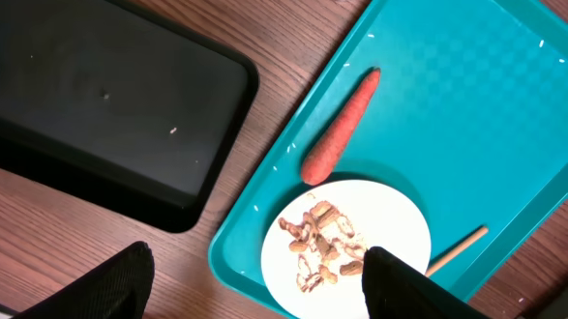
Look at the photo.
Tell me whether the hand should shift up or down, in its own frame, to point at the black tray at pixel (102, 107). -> In gripper coordinates, pointing straight at the black tray at pixel (102, 107) requires the gripper to move down.
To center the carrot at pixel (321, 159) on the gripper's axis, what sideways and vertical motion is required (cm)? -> The in-plane displacement from the gripper axis to the carrot at pixel (321, 159) amounts to 6.1 centimetres right and 7.4 centimetres down.
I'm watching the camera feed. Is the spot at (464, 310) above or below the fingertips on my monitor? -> The spot at (464, 310) appears below the fingertips in the 2D image.
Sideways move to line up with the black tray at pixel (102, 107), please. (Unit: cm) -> Estimate: 15.7 centimetres left.
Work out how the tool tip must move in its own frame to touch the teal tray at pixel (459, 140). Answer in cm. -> The fingertips will meet the teal tray at pixel (459, 140) after a gripper-frame move of 21.3 centimetres right, 6.7 centimetres down and 23.1 centimetres forward.
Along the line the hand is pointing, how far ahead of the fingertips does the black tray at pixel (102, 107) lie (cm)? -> 22.7 centimetres or so.
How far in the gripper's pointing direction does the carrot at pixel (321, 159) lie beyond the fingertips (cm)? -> The carrot at pixel (321, 159) is 20.2 centimetres ahead.
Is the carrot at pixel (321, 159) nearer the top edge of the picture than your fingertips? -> Yes.
